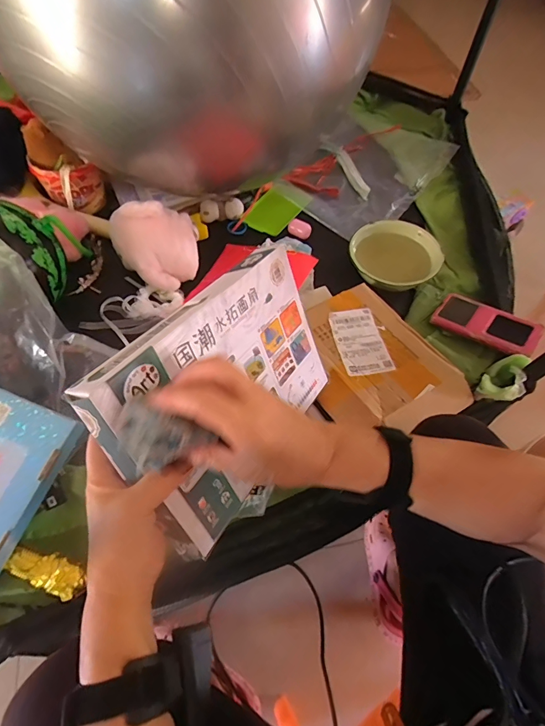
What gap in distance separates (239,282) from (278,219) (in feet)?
1.674

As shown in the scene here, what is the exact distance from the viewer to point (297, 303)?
0.494 m

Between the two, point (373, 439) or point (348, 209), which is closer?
point (373, 439)

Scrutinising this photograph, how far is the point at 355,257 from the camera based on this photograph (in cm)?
72.9

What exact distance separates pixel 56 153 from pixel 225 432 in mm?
779

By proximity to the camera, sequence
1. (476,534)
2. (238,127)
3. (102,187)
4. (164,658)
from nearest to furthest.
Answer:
1. (164,658)
2. (476,534)
3. (238,127)
4. (102,187)

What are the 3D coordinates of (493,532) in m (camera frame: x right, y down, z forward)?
(0.193, 0.148, 0.347)

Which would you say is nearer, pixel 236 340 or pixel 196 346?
pixel 196 346

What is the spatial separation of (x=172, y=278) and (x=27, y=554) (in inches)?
18.66

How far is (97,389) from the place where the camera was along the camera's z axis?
29.0 cm

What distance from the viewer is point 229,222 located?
0.855 meters

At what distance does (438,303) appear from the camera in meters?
0.734

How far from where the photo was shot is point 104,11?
0.522 metres

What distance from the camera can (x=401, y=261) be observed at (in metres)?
0.738

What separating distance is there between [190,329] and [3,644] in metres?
0.413

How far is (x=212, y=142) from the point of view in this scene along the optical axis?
2.214ft

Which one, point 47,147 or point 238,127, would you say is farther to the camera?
point 47,147

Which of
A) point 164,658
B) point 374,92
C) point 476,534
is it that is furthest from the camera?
point 374,92

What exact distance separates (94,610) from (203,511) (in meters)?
0.117

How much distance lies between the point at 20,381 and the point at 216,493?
347 millimetres

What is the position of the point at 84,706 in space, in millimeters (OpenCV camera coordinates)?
(-127, 232, 268)

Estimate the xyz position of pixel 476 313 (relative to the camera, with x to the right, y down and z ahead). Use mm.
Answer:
(358, -87, 696)

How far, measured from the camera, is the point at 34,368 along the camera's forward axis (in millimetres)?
545
